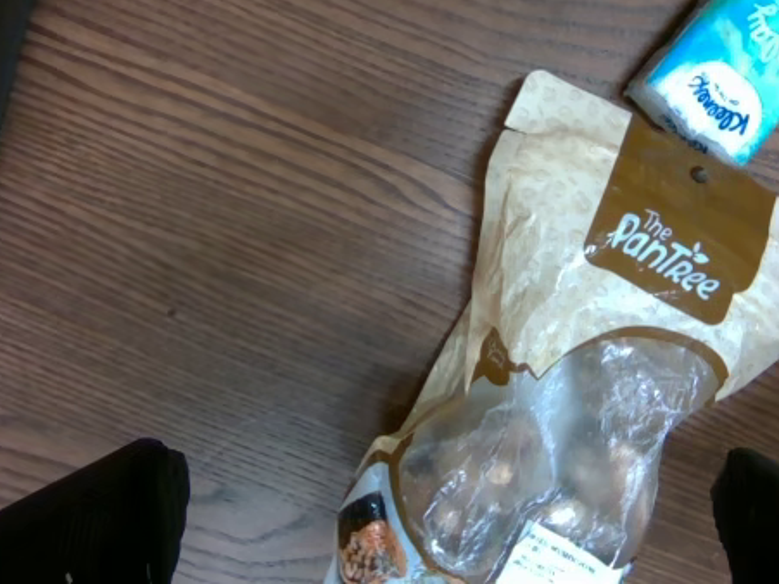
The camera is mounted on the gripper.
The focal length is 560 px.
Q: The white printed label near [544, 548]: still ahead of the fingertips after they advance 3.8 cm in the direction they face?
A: yes
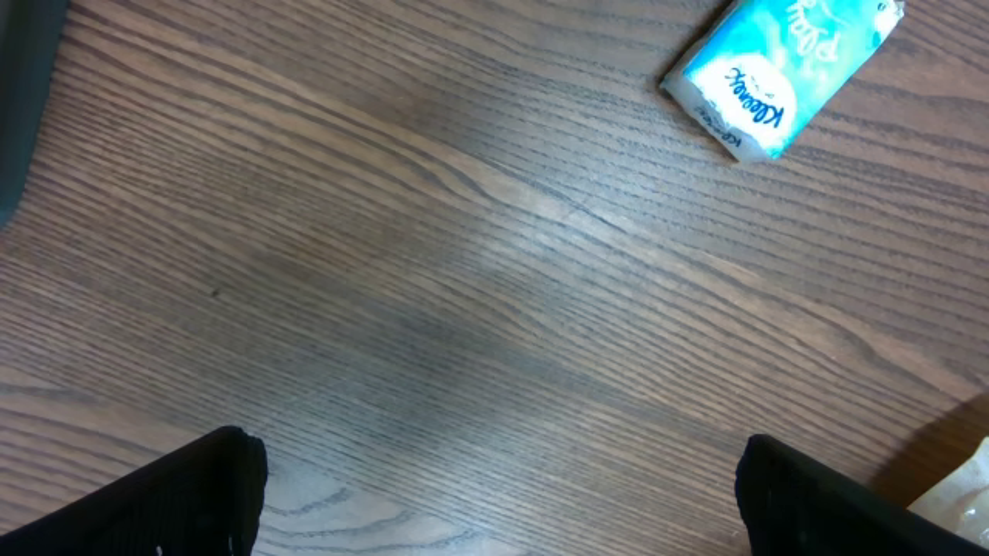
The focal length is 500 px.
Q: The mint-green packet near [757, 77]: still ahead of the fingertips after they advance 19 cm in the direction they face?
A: no
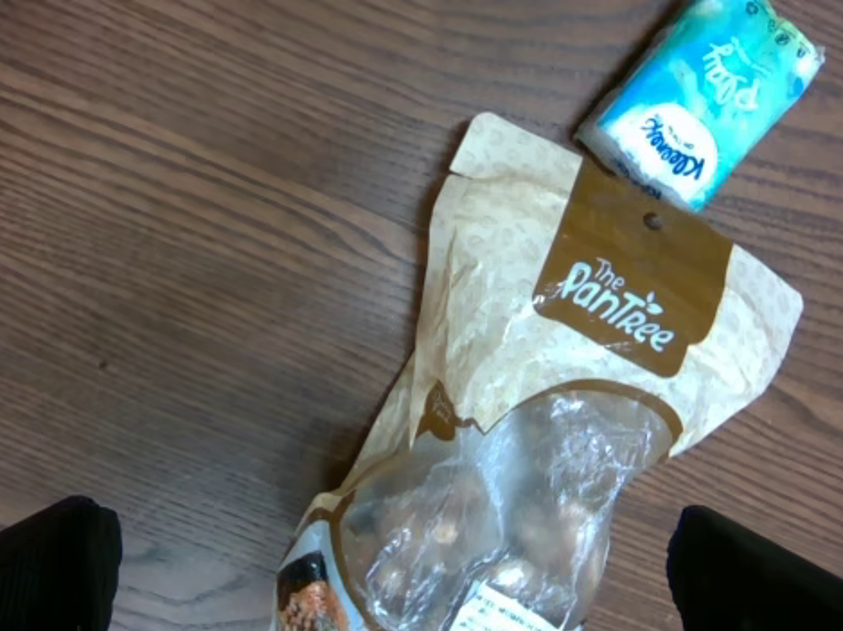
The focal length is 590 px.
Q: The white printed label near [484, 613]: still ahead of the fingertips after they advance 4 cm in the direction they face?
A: yes
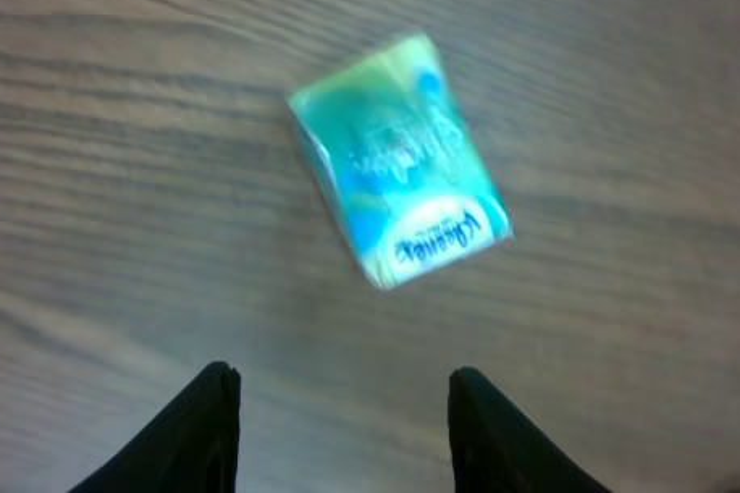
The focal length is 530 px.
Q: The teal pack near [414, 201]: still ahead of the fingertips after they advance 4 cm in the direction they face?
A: yes
